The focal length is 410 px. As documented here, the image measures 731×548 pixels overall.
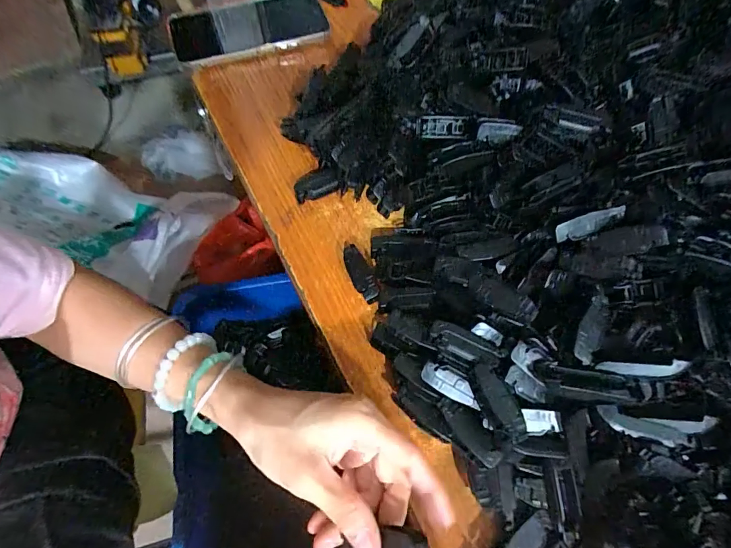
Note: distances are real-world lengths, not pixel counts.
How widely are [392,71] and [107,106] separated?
3.915ft

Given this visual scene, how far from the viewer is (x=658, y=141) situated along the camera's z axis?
295 mm

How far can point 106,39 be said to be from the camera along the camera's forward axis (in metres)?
0.997

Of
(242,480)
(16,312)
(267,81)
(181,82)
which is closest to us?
(16,312)

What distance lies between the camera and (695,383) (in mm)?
256

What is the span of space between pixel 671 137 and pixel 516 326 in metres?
0.173

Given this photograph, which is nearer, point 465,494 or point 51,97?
point 465,494

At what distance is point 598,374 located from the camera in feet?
0.831

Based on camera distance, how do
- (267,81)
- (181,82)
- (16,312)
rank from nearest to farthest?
1. (16,312)
2. (267,81)
3. (181,82)

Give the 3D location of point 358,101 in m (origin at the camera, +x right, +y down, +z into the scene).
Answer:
(-0.007, -0.154, 0.369)

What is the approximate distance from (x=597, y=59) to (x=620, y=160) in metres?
0.110

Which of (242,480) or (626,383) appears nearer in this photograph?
(626,383)

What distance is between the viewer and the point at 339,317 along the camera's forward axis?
32.5cm

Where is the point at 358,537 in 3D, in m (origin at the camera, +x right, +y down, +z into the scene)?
(-0.004, 0.135, 0.211)

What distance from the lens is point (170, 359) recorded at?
270 millimetres

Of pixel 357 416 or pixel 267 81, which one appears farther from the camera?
pixel 267 81

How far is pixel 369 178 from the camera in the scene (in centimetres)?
36.1

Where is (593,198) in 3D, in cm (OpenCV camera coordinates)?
(16.3, -5.4, 29.8)

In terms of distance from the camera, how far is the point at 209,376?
0.868ft

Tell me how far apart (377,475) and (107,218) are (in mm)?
960

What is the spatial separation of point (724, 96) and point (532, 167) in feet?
0.483

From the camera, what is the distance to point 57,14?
4.421 feet

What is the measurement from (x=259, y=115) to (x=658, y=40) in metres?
0.369
